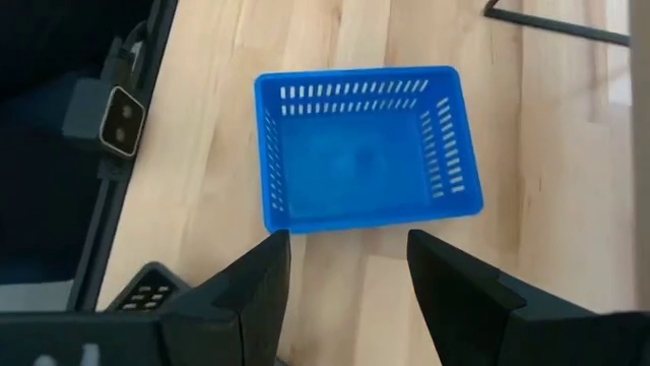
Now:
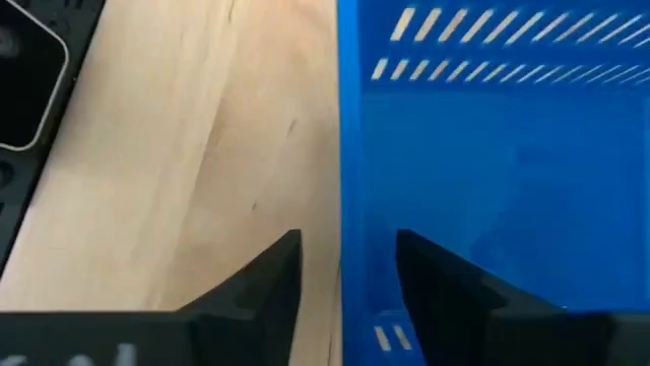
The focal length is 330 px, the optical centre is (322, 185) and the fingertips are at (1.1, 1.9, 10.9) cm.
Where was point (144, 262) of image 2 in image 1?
[185, 204]
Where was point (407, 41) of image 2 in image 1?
[288, 98]
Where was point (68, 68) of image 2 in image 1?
[142, 119]
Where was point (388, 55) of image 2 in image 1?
[284, 104]
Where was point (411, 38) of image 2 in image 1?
[289, 97]
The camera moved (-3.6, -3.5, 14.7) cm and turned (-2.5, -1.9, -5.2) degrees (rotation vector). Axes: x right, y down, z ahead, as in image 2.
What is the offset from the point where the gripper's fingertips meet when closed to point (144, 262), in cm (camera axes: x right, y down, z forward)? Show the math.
Same point in image 1: (185, 204)
Lens distortion: small
Corrected for the turn = (185, 204) rotated by (2.5, 1.9, 5.2) degrees = (197, 178)
Disparity in y = 178 - 262 = -84 px
Pixels from centre = 178 - 185 = -7 px
Depth = (focal length · move down - pixels from centre · move ahead) / disparity = (330 · (-3.5) - (-7) · 14.7) / (-84) = (-1155 - (-102.9)) / (-84) = -1052.1 / (-84) = 12.5 cm
Right of the camera = (x - centre x) · depth / focal length = (144 - 322) · 12.5 / 330 = -6.7 cm
Down from the camera = (y - centre y) · depth / focal length = (262 - 185) · 12.5 / 330 = 2.9 cm
From the fingertips = (right, down, depth) - fingertips = (-6.7, 2.9, 12.5) - (1.1, 1.9, 10.9) = (-7.8, 1.0, 1.6) cm
Is that point where the fingertips would close? no
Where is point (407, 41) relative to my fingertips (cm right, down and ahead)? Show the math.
Same point in image 1: (288, 98)
Lens distortion: small
Corrected for the turn = (288, 98) rotated by (2.5, 1.9, 5.2) degrees = (307, 80)
Disparity in x = 307 - 407 = -100 px
Pixels from centre = 307 - 322 = -15 px
Depth = (focal length · move right - pixels from centre · move ahead) / disparity = (330 · (-3.6) - (-15) · 14.7) / (-100) = (-1188 - (-220.5)) / (-100) = -967.5 / (-100) = 9.7 cm
Right of the camera = (x - centre x) · depth / focal length = (407 - 322) · 9.7 / 330 = 2.5 cm
Down from the camera = (y - centre y) · depth / focal length = (41 - 185) · 9.7 / 330 = -4.2 cm
From the fingertips = (right, down, depth) - fingertips = (2.5, -4.2, 9.7) - (1.1, 1.9, 10.9) = (1.4, -6.1, -1.2) cm
Is that point where the fingertips would close? no
